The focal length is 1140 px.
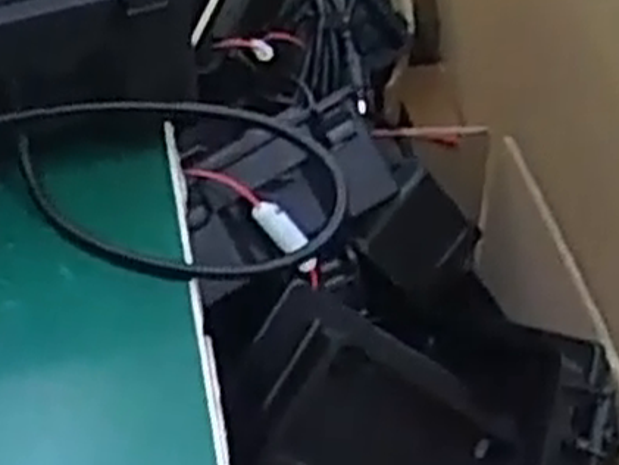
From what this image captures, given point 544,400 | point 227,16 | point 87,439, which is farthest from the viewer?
point 227,16

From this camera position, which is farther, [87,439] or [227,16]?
[227,16]

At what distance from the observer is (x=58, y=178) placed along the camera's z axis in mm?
583

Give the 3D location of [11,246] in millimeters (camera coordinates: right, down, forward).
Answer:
(-146, 7, 546)

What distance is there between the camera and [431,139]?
921 mm

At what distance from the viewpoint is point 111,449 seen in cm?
47.7

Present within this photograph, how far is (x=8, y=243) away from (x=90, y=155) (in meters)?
0.068

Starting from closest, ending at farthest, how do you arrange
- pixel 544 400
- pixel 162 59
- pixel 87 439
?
1. pixel 87 439
2. pixel 162 59
3. pixel 544 400

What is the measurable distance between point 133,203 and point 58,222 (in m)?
0.060

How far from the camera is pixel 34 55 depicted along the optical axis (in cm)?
52.7

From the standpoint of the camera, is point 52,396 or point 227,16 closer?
point 52,396

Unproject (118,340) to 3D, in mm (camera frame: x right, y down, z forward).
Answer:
(-86, 49, 510)

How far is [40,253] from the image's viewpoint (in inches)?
21.40

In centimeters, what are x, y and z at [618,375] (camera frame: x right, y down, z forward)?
(20.3, 9.4, 78.5)

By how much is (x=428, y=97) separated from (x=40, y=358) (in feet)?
2.588

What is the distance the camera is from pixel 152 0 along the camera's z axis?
1.725 feet

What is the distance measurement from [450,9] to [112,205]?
0.669 metres

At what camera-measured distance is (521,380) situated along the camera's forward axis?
757 mm

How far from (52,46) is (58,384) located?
0.523 feet

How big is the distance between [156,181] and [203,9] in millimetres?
259

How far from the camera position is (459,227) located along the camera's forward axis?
0.834 m

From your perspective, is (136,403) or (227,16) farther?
(227,16)

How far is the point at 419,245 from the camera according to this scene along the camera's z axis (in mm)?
825
